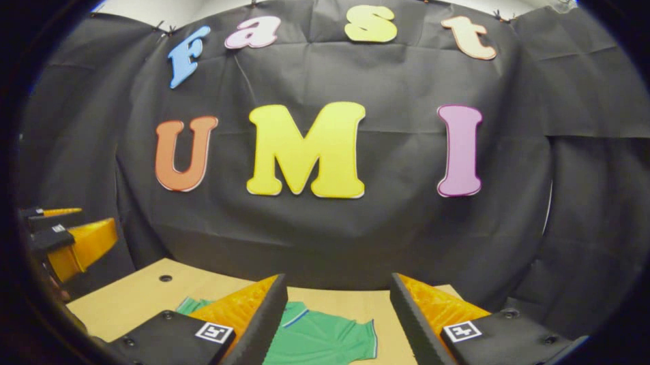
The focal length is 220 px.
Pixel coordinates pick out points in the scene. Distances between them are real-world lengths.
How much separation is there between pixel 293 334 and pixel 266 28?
1130 millimetres

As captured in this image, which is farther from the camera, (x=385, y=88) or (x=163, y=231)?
(x=163, y=231)

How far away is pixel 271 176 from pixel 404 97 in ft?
1.572

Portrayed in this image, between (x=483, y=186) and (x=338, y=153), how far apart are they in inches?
17.97

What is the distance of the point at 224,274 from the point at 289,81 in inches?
30.67

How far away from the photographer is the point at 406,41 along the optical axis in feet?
1.877

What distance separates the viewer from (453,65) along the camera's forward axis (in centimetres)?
54.1

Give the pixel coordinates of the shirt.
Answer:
[309,361]

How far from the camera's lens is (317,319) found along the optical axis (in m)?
0.459

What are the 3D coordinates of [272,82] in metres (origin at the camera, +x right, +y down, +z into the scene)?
(-0.175, -0.371, 0.630)

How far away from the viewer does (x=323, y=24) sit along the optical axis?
60.2 centimetres

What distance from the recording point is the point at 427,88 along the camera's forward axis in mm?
561

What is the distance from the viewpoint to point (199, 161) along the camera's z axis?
654 mm

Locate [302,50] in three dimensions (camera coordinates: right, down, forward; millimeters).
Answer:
(-85, -513, 620)

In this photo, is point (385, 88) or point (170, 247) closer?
point (385, 88)

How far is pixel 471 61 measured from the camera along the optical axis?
524 mm

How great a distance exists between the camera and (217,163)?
0.652 metres
